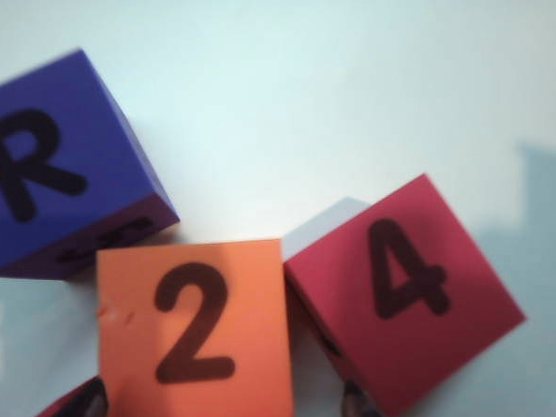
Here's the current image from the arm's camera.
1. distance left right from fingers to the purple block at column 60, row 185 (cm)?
4.8 cm to the left
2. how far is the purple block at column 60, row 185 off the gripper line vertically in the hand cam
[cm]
3.1 cm up
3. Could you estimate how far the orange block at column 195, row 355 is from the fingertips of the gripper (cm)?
About 2.1 cm
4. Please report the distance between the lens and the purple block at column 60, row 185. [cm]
About 11.9 cm
